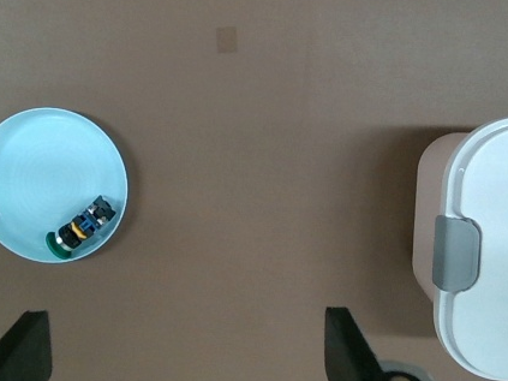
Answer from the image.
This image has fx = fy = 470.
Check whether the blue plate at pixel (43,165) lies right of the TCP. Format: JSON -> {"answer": false}
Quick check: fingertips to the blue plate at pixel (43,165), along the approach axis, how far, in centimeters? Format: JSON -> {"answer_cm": 39.9}
